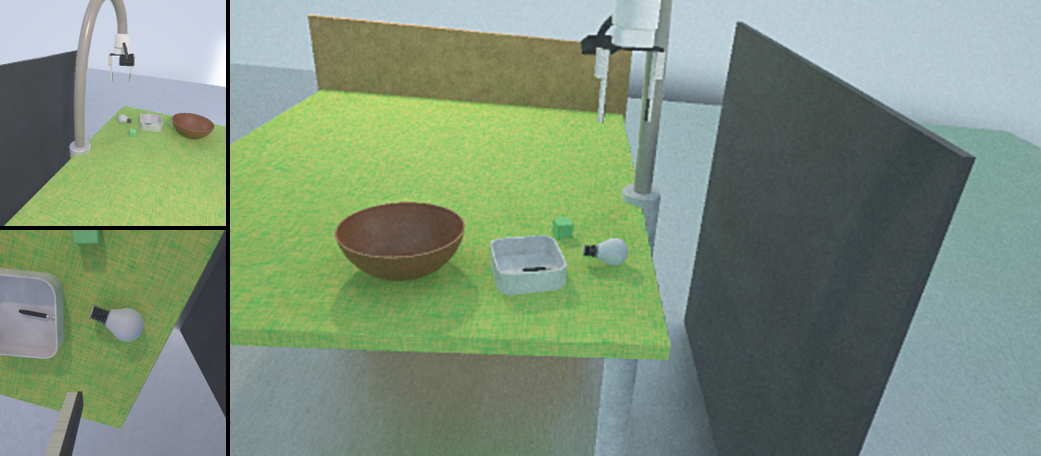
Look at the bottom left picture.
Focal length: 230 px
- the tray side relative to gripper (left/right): Left
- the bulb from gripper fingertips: 213 millimetres
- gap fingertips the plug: 292 millimetres
